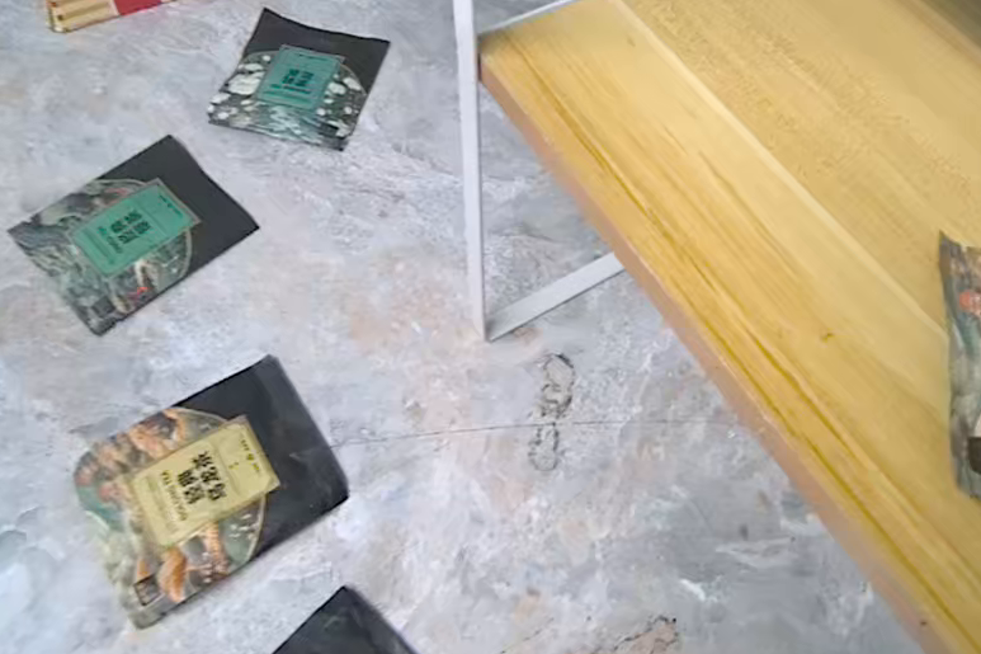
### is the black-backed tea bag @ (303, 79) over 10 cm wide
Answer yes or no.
No

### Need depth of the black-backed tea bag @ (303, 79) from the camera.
49.1 cm

